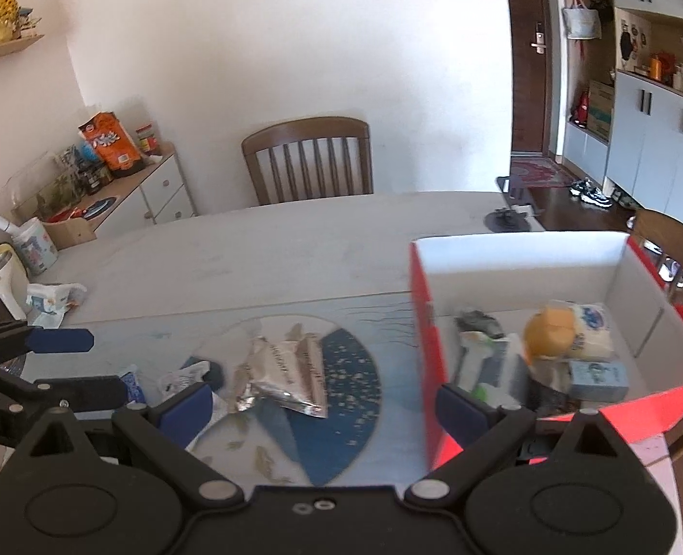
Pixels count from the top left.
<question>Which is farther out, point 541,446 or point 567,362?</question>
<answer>point 567,362</answer>
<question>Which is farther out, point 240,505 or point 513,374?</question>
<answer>point 513,374</answer>
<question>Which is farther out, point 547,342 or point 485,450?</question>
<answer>point 547,342</answer>
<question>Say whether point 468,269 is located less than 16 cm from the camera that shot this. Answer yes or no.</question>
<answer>no</answer>
